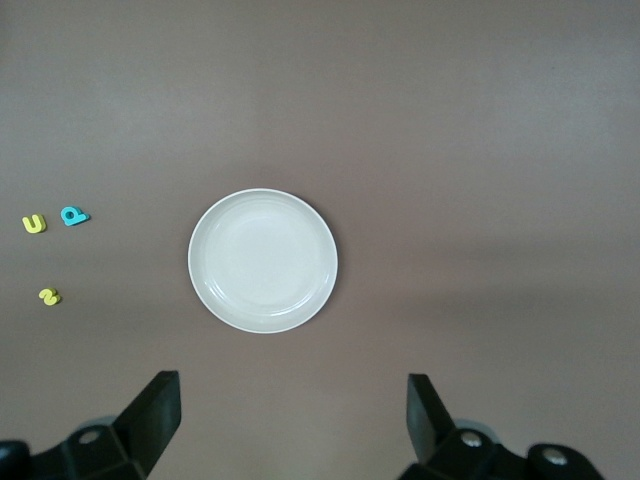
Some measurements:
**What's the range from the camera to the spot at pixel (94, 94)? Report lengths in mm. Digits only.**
500

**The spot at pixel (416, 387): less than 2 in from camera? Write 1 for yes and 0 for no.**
0

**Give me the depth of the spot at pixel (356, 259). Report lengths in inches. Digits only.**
21.0

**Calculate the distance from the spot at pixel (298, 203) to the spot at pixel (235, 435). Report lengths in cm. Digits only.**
37.7

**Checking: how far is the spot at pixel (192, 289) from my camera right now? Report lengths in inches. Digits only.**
21.7

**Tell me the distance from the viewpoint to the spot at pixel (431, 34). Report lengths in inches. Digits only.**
18.7

